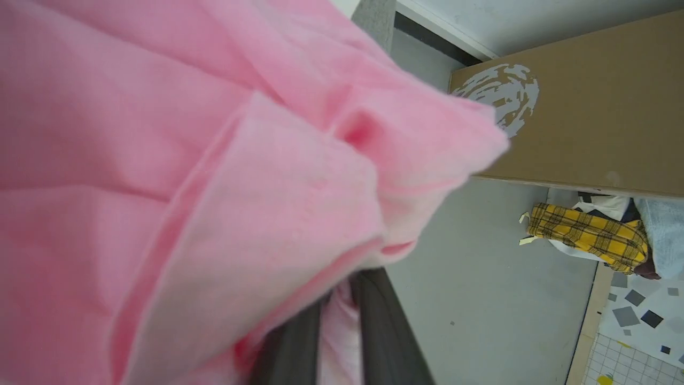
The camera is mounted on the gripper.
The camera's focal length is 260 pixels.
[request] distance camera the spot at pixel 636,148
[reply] The spot at pixel 636,148 sits about 12.4 in away.
